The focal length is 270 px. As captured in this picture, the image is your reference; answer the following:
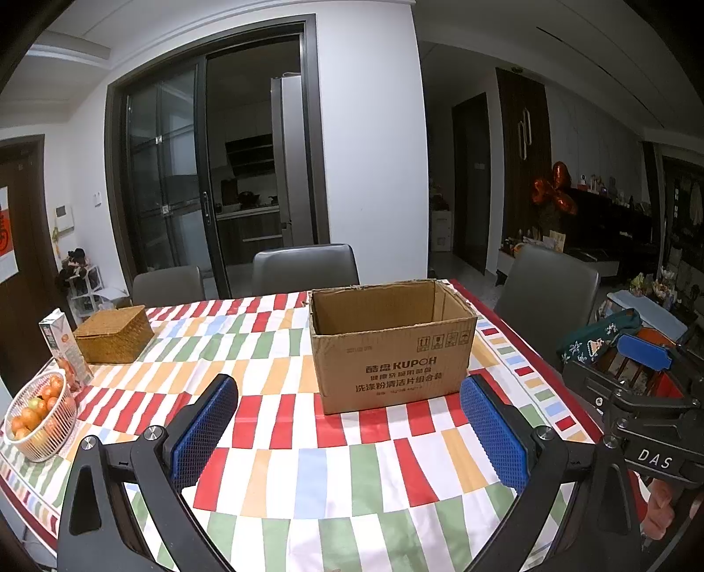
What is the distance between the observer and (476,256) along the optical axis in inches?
118.31

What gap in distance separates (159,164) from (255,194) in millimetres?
2162

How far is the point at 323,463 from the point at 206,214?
164.0cm

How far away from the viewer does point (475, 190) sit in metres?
2.79

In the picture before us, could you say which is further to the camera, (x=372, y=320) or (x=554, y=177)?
(x=554, y=177)

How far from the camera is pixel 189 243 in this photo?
159.5 cm

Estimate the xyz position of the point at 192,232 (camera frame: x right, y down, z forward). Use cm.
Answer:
(-104.8, -44.8, 156.6)

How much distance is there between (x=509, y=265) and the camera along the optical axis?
2.26m

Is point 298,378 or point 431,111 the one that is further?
point 431,111

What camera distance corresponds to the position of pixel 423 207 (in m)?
1.50

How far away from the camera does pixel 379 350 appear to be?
0.35 metres

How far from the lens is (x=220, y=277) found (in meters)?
1.68

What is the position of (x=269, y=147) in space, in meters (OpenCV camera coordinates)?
(-1.042, -2.005, 3.062)

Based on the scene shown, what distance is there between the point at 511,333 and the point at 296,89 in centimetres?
171.6

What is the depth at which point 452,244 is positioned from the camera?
3.62 m

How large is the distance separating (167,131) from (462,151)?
3248 mm

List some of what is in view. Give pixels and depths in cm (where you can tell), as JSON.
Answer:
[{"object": "checked tablecloth", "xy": [307, 467], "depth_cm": 31.1}, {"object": "fruit basket", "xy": [41, 417]}]

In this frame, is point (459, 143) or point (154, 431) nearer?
point (154, 431)
